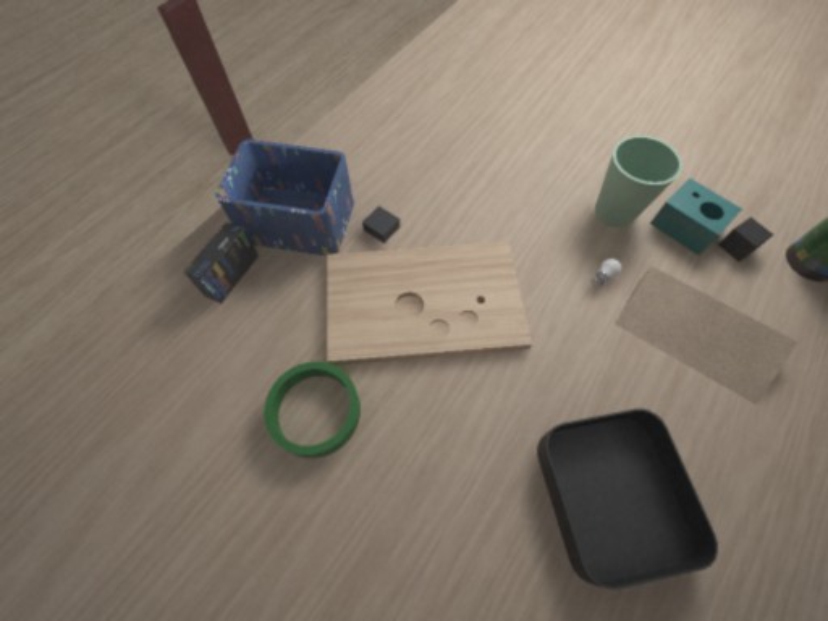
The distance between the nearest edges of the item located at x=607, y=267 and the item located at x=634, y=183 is 6.0 centimetres.
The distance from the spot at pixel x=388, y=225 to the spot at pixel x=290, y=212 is 12.1 centimetres.
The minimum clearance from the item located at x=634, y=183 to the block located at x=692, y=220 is 1.2 centimetres.
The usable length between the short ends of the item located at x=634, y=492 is 13.0 centimetres.
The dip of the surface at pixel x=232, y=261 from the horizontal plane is 90°.
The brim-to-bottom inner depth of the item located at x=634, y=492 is 3.2 centimetres.
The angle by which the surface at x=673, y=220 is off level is 90°.
